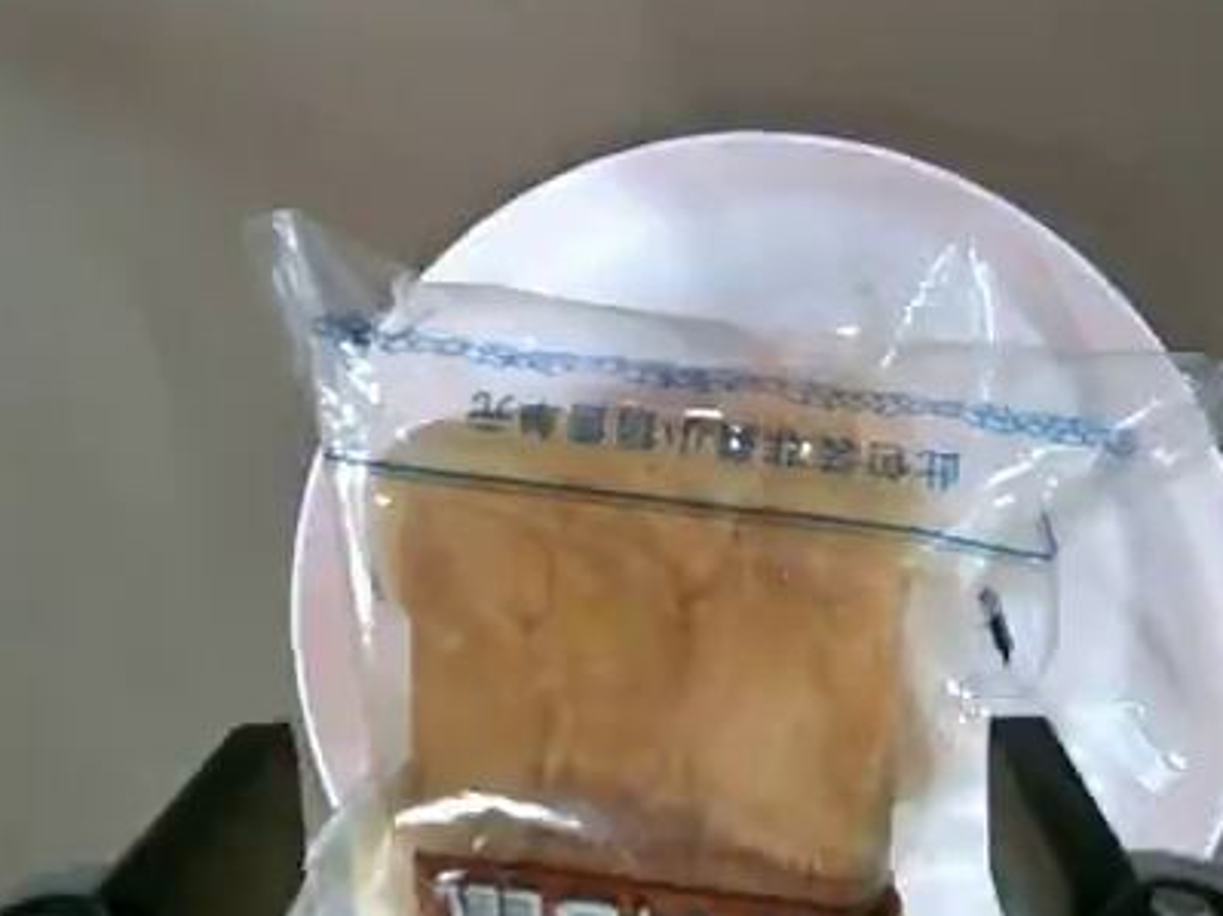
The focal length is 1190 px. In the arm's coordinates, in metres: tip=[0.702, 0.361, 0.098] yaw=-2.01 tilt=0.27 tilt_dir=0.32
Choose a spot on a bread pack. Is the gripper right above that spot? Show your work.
Bread pack: at (654, 672)
Spot straight below the gripper: (690, 688)
Error right in the picture ≈ -0.005 m
Error up in the picture ≈ 0.002 m
Picture right, in the arm's axes = (cos(yaw), sin(yaw)) = (cos(-2.01), sin(-2.01)) = (-0.425, -0.905)
Picture up, in the arm's axes = (-sin(yaw), cos(yaw)) = (0.905, -0.425)
Move = error right * picture right + error up * picture up = -0.005 * (-0.425, -0.905) + 0.002 * (0.905, -0.425) = (0.004, 0.004) m
New position = tip + move = (0.702, 0.361) + (0.004, 0.004) = (0.706, 0.365) m
Distance to move = sqrt(0.004^2 + 0.004^2) = 0.006 m
Lined up (within 0.02 m)? 0.006 < 0.02, so yes
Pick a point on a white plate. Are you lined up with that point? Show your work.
White plate: at (1187, 629)
Spot straight below the gripper: (690, 688)
Error right in the picture ≈ 0.079 m
Error up in the picture ≈ 0.001 m
Picture right, in the arm's axes = (cos(yaw), sin(yaw)) = (cos(-2.01), sin(-2.01)) = (-0.425, -0.905)
Picture up, in the arm's axes = (-sin(yaw), cos(yaw)) = (0.905, -0.425)
Move = error right * picture right + error up * picture up = 0.079 * (-0.425, -0.905) + 0.001 * (0.905, -0.425) = (-0.033, -0.072) m
New position = tip + move = (0.702, 0.361) + (-0.033, -0.072) = (0.669, 0.289) m
Distance to move = sqrt((-0.033)^2 + (-0.072)^2) = 0.079 m
Lined up (within 0.02 m)? 0.079 >= 0.02, so no
